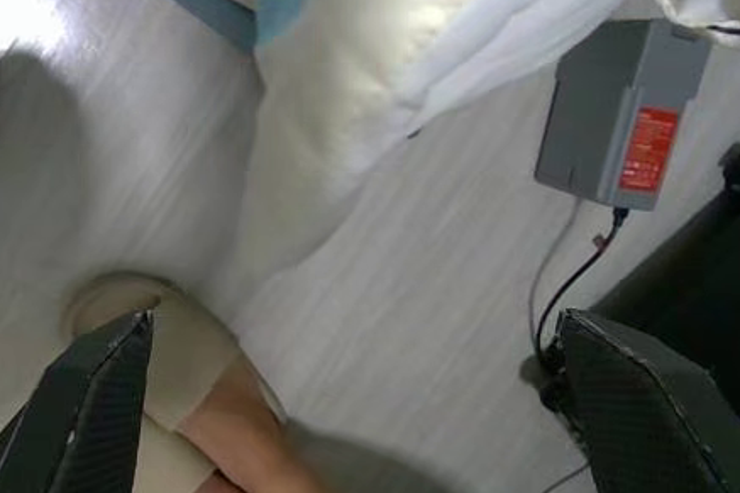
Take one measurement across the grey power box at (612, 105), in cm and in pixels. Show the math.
True span ≈ 12.8 cm
Opposite edges: (555, 84), (678, 129)
Apparent span = √((678 − 555)² + (129 − 84)²) = 131 px
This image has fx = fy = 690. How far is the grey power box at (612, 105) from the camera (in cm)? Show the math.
Distance = focal length × true span ÷ apparent span = 690 × 12.8 ÷ 131 = 67.4 cm
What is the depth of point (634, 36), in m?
0.661
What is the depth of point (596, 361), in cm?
10.0
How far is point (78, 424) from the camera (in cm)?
7.8
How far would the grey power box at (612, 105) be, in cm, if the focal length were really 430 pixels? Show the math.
Distance = focal length × true span ÷ apparent span = 430 × 12.8 ÷ 131 = 42.0 cm
